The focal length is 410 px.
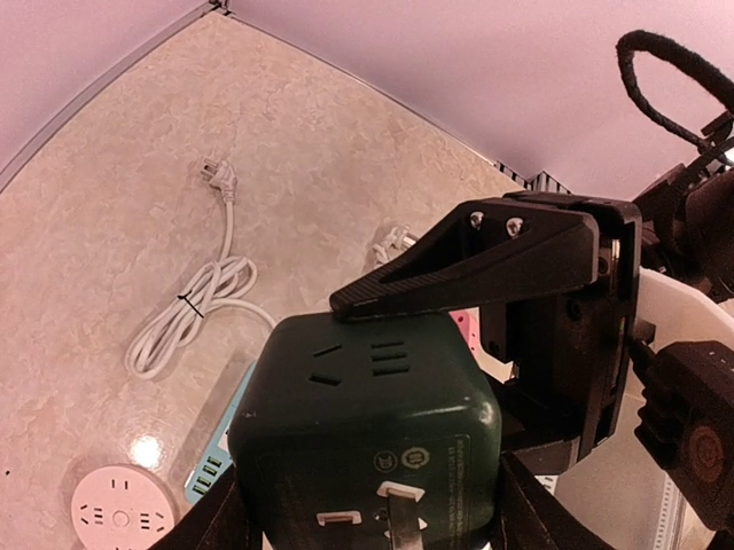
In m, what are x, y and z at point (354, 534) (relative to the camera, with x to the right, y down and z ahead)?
(-0.003, 0.057, 0.077)

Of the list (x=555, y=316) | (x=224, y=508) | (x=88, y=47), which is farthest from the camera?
(x=88, y=47)

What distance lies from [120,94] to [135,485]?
497mm

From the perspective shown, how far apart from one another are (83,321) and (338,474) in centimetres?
40.0

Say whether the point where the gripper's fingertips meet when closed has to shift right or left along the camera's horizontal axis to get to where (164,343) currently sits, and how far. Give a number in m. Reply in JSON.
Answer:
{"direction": "left", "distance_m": 0.200}

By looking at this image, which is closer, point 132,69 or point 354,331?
point 354,331

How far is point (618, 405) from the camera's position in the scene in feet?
0.433

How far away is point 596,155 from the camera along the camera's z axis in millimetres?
668

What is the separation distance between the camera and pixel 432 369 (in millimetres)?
86

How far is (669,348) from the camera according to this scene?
88 millimetres

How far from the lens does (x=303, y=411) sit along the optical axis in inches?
2.97

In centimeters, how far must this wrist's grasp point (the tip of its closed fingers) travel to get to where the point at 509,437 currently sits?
6.0

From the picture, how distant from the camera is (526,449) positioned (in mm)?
123

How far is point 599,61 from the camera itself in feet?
1.718

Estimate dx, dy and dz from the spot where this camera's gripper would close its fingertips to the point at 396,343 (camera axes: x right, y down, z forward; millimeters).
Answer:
(6, -34, 4)

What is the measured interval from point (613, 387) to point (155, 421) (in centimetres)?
38.3

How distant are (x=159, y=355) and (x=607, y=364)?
36.6 centimetres

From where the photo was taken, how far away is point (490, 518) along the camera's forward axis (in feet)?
0.265

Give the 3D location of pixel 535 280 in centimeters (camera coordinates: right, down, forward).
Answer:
(4.7, 0.1, 10.8)

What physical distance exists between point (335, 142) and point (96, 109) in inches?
13.86

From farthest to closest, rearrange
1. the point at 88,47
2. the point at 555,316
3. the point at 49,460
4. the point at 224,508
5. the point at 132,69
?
the point at 132,69 > the point at 88,47 > the point at 49,460 > the point at 555,316 > the point at 224,508

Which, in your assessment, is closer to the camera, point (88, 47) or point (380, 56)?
point (88, 47)

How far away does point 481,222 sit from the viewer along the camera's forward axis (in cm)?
13.6

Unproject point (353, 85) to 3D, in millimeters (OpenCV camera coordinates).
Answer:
(-24, -322, 636)

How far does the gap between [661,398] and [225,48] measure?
0.700 meters

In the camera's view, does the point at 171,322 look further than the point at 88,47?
No

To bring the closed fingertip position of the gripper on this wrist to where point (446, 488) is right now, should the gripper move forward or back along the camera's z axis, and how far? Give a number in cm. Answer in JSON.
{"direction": "back", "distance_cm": 1.8}
